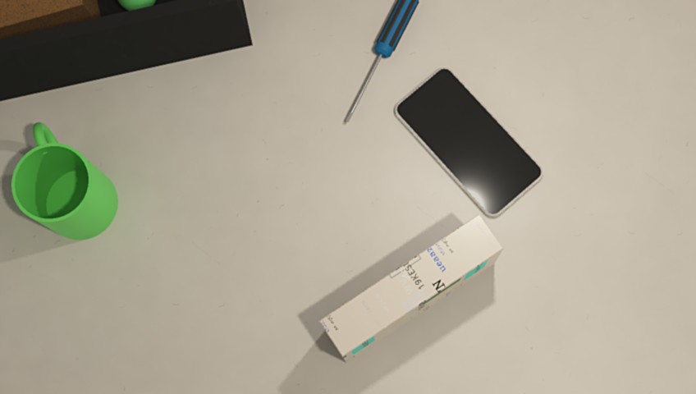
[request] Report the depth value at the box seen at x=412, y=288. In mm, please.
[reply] About 960 mm
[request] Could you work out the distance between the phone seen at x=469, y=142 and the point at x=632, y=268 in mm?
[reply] About 202 mm
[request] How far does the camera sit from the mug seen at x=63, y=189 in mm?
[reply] About 1085 mm
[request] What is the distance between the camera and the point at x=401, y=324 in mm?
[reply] About 1031 mm
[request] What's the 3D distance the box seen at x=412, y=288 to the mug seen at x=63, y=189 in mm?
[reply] About 379 mm
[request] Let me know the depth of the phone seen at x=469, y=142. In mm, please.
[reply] About 1073 mm
